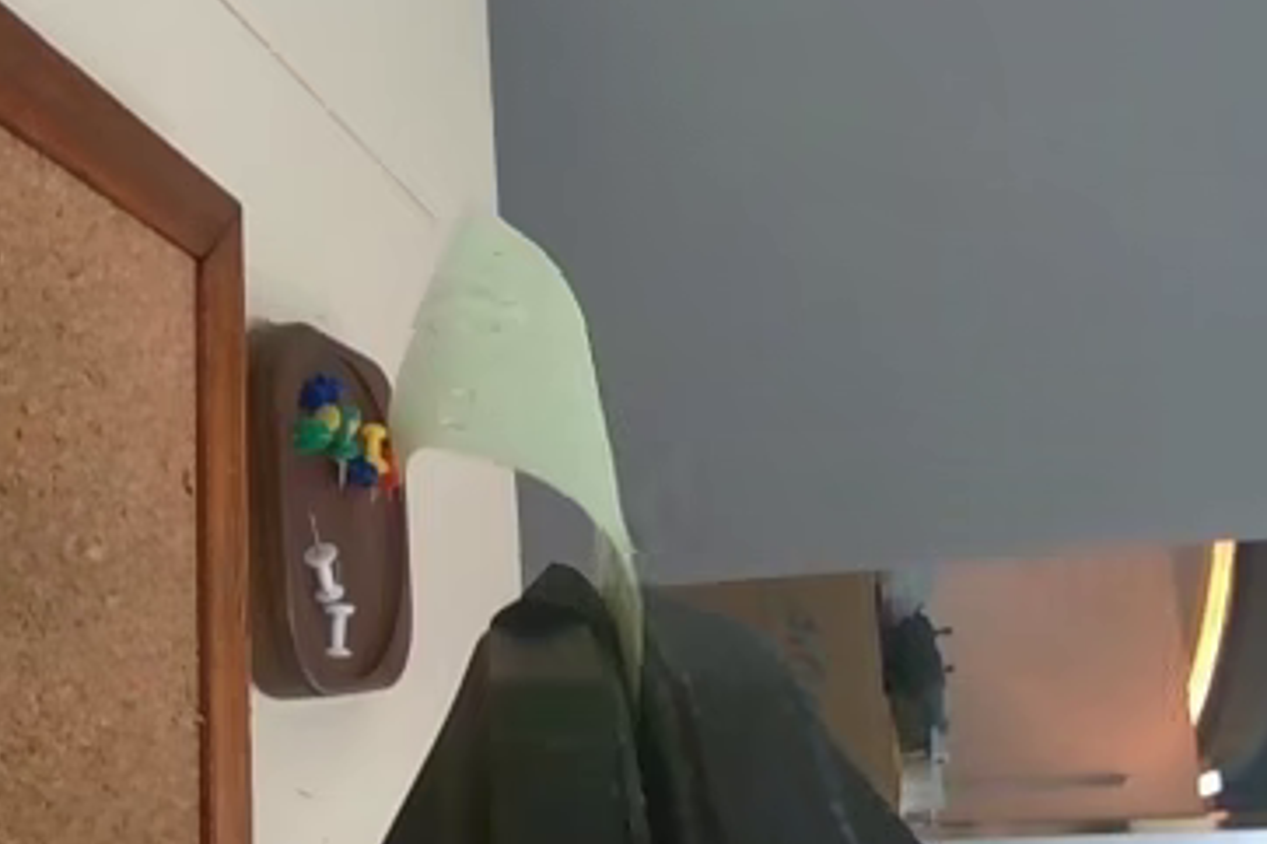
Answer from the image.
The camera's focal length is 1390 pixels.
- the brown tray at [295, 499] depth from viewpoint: 12.5 inches.
